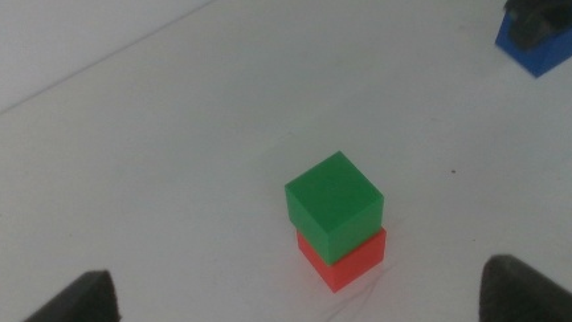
What is the depth value of the spot at pixel <322, 11> (centimetres)? Number only.
=> 67.9
Distance of the spot at pixel <35, 224> from the lens (centimetres)? Number only.
=> 56.1
How far are the spot at pixel <389, 7> and the spot at pixel <281, 142> from each other (centimetres)? Number only.
=> 21.3
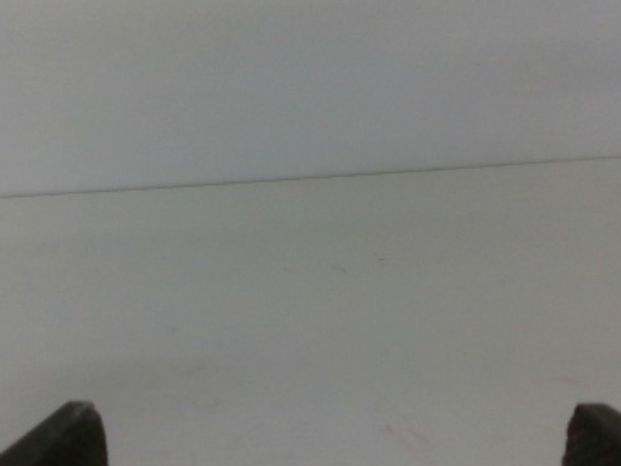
What is the depth value of the spot at pixel <172, 149> (centimetres)? Number only.
=> 61.7
Distance of the spot at pixel <266, 253> from the lens (centimetres)? Number only.
=> 57.7
How far are the spot at pixel <499, 318> and the spot at pixel <266, 253> from each other (centimetres)? Number only.
=> 17.8
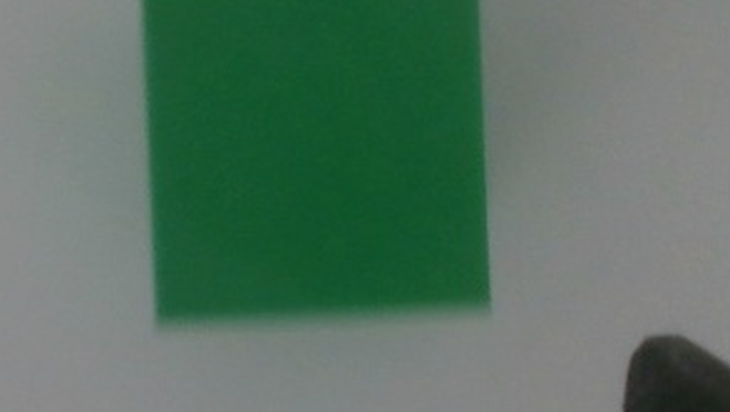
What is the depth value of the spot at pixel <112, 93> (centimetres)? Number only.
=> 21.0
Distance of the spot at pixel <368, 125> from the lens (centimetres)? Number only.
=> 16.1
How far are the spot at pixel <112, 93> and the spot at pixel <368, 125> from each other (centimetres)? Number only.
=> 6.9
